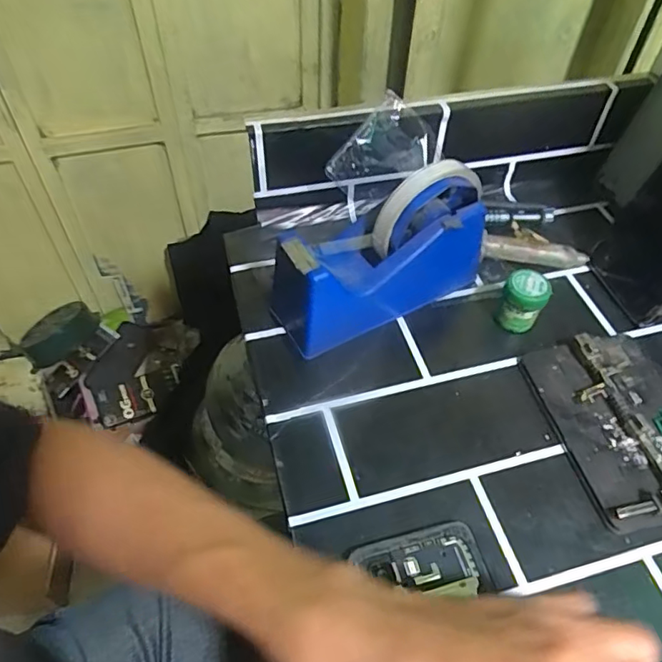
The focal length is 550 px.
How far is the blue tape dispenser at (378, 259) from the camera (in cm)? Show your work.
Opposite edges: (272, 312), (484, 206)
Actual span ≈ 16.8 cm
Span in pixels = √((484 - 272)² + (312 - 206)²) = 237 px
Distance = focal length × actual span / span in pixels = 550 × 16.8 / 237 = 39.0 cm
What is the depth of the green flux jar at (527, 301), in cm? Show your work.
Opposite edges: (537, 271), (507, 331)
Actual span ≈ 4.9 cm
Span in pixels = √((537 - 507)² + (331 - 271)²) = 67 px
Distance = focal length × actual span / span in pixels = 550 × 4.9 / 67 = 40.2 cm
